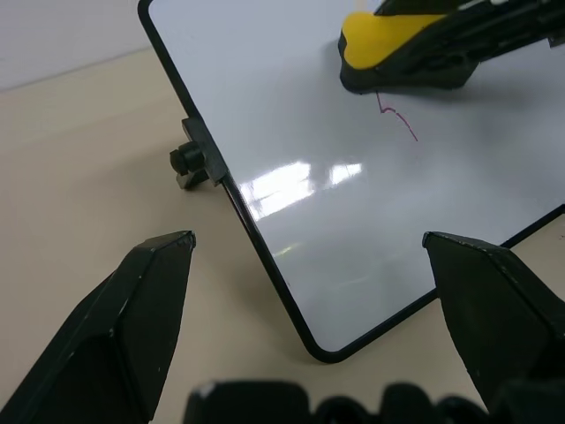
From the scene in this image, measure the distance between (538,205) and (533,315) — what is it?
0.517 feet

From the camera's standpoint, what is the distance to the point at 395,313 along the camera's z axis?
0.524ft

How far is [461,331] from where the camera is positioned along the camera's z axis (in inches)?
3.32

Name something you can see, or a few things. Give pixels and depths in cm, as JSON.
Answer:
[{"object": "faint red squiggle", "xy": [400, 117], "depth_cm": 18.0}]

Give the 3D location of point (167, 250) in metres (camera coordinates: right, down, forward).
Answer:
(-0.027, 0.009, 0.084)

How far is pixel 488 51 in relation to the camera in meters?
0.15

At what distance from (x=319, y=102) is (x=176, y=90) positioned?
0.07 meters

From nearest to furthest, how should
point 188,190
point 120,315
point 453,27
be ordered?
point 120,315 → point 453,27 → point 188,190

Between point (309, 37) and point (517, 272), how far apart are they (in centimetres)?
15.0

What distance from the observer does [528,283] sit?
0.222ft

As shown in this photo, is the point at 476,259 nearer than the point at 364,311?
Yes

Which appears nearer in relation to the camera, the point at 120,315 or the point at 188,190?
the point at 120,315

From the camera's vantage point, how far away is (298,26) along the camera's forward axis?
175 mm

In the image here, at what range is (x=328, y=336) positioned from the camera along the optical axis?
0.15 meters

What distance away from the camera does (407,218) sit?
17.0 cm

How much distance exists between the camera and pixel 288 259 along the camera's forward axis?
0.502ft

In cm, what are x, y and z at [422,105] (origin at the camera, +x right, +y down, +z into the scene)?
(7.5, -5.8, 18.4)

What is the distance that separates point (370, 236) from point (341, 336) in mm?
47
